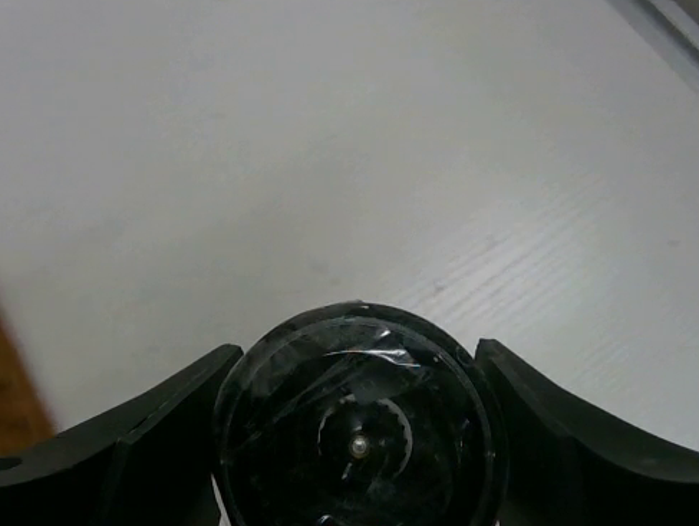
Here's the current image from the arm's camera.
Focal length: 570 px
1. depth from camera for the point at (x=642, y=291)
Tell me briefly.
Maybe 27.5 cm.
2. What distance separates the point at (x=485, y=280) from the camera? Tell me briefly.
I'd say 29.2 cm.
3. Does the point at (x=109, y=7) sit beyond the 90 cm mark from the camera? (yes/no)
No.
4. the camera and the point at (x=431, y=140) less than 50 cm apart? (yes/no)
Yes.
